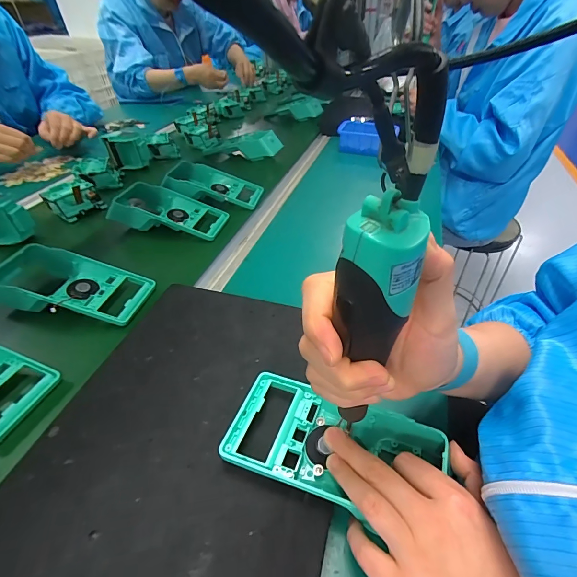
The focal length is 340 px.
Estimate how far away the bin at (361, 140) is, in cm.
87.4
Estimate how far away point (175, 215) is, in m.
0.55
